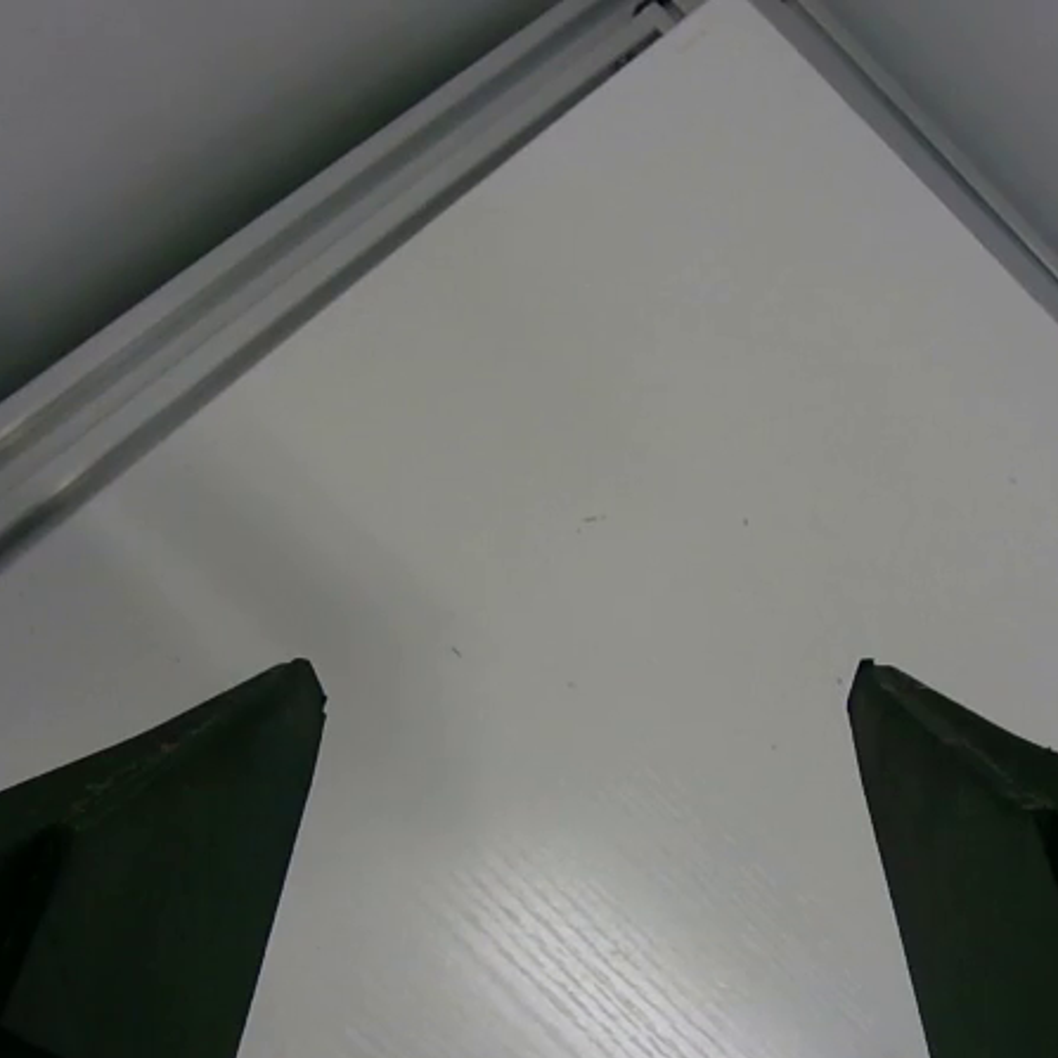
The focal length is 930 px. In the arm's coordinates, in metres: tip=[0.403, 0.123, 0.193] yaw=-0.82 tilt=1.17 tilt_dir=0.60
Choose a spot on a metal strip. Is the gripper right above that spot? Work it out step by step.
Metal strip: at (98, 413)
Going straight down, the gripper lands at: (424, 762)
Error right in the picture: about -0.117 m
Error up in the picture: about 0.117 m
Picture right, in the arm's axes = (cos(yaw), sin(yaw)) = (cos(-0.82), sin(-0.82)) = (0.682, -0.731)
Picture up, in the arm's axes = (-sin(yaw), cos(yaw)) = (0.731, 0.682)
Move = error right * picture right + error up * picture up = -0.117 * (0.682, -0.731) + 0.117 * (0.731, 0.682) = (0.006, 0.165) m
Goal = tip + move = (0.403, 0.123) + (0.006, 0.165) = (0.409, 0.288) m
Distance to move = sqrt(0.006^2 + 0.165^2) = 0.165 m
Lined up (within 0.02 m)? 0.165 >= 0.02, so no
